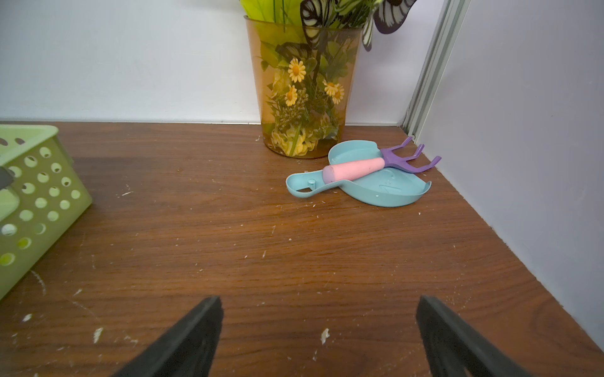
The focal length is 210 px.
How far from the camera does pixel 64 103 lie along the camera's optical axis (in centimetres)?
38.9

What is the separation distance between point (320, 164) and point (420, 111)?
29.6 centimetres

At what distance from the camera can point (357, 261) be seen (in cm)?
21.7

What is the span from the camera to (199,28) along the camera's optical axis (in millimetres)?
352

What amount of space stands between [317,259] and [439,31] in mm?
465

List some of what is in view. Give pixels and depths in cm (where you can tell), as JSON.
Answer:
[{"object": "pink-handled purple rake", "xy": [359, 167], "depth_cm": 29.1}, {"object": "blue dustpan", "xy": [385, 189]}]

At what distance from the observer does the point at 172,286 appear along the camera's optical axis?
18.6cm

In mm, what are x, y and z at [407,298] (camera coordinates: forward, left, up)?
(192, -86, -92)

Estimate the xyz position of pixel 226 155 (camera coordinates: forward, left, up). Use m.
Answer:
(0.351, 0.142, 0.053)

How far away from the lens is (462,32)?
1.239 feet

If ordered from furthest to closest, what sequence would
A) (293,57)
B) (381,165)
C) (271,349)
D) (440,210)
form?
(381,165) > (440,210) > (293,57) > (271,349)

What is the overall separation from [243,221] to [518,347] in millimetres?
269

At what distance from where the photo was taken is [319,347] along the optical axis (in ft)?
0.521

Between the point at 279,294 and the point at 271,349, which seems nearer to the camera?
the point at 271,349

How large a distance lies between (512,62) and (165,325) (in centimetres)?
49.8

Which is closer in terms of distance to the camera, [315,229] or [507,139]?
[315,229]

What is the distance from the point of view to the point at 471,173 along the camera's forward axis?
36.7cm

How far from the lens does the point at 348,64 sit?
11.64 inches
